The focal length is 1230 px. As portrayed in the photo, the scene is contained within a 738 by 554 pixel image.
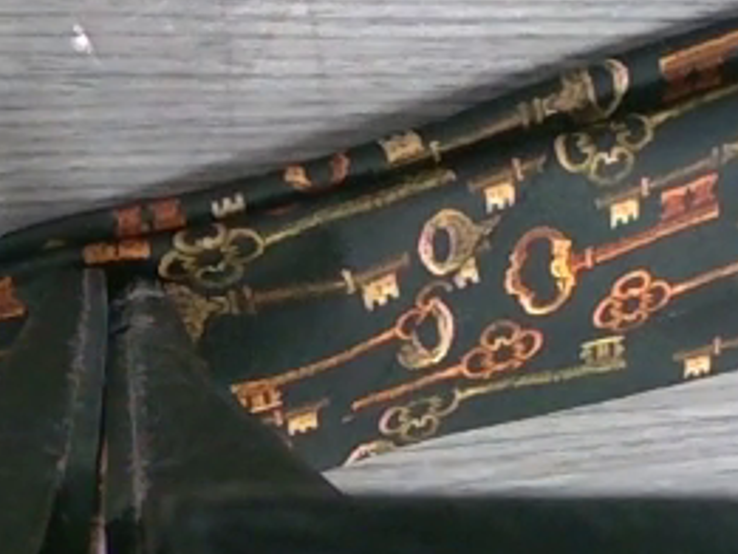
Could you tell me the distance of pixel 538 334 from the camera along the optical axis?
17.4 centimetres

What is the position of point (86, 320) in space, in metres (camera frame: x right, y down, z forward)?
(-0.029, 0.005, 0.122)

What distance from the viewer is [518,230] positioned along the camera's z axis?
0.536 feet

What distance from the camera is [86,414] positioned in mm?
99

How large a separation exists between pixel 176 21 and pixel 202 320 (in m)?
0.04

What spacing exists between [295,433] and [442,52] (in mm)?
54

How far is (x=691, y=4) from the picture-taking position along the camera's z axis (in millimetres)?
161

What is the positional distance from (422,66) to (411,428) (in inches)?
2.06

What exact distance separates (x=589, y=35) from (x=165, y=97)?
55mm

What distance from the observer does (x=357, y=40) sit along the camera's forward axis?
0.14 metres

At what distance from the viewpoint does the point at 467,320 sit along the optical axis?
0.17 m

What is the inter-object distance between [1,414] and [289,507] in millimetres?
66

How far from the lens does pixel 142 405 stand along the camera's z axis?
0.10 meters

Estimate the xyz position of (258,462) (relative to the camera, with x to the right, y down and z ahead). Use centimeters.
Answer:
(-0.8, 1.3, 9.0)

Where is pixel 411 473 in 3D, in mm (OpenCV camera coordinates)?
(5, 29, 189)

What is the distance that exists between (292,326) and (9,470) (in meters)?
0.07

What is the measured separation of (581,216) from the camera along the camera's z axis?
0.17 meters

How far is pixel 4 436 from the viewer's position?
0.09m
